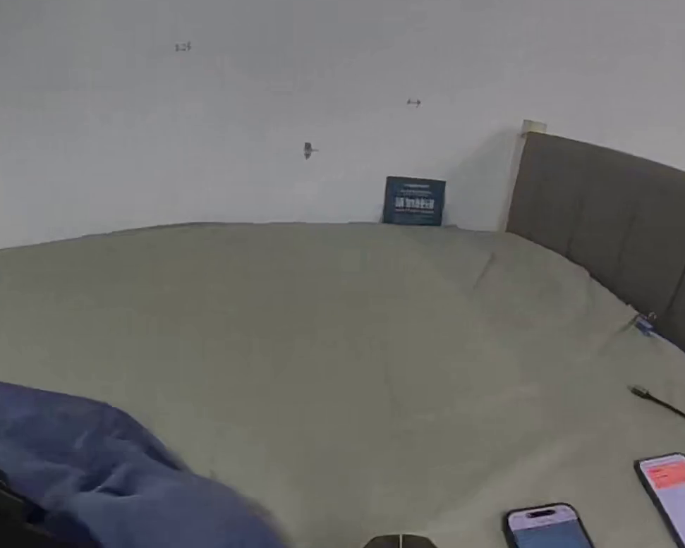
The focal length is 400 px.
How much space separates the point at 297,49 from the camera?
953 millimetres

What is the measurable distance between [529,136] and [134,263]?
1021mm

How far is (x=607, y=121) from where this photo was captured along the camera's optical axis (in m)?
1.105

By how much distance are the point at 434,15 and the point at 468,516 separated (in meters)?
1.146

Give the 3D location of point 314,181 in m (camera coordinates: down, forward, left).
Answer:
(-0.254, 1.093, 0.080)

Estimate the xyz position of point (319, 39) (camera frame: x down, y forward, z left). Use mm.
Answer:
(-614, 951, 79)

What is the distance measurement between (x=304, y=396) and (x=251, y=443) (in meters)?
0.081

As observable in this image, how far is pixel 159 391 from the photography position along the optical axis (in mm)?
401

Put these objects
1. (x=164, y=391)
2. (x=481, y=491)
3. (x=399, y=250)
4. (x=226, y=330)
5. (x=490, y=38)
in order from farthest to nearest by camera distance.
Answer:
(x=490, y=38)
(x=399, y=250)
(x=226, y=330)
(x=164, y=391)
(x=481, y=491)

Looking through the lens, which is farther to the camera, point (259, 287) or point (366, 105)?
point (366, 105)

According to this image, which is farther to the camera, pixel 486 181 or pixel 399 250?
pixel 486 181

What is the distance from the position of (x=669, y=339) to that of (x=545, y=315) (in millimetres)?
229

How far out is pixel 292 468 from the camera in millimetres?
315

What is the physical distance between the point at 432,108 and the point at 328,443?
3.216ft

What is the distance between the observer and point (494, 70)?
1.027m

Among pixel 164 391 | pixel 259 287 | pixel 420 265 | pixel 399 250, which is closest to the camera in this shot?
pixel 164 391

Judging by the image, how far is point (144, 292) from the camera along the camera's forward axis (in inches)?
24.47

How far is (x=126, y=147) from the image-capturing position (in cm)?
97.0

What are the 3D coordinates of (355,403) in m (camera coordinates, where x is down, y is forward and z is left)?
(0.131, 0.393, -0.011)

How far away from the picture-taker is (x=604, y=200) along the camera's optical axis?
70.2cm

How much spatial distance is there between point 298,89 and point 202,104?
0.244 m

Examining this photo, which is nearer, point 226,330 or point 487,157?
point 226,330

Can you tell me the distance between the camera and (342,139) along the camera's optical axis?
1.061m
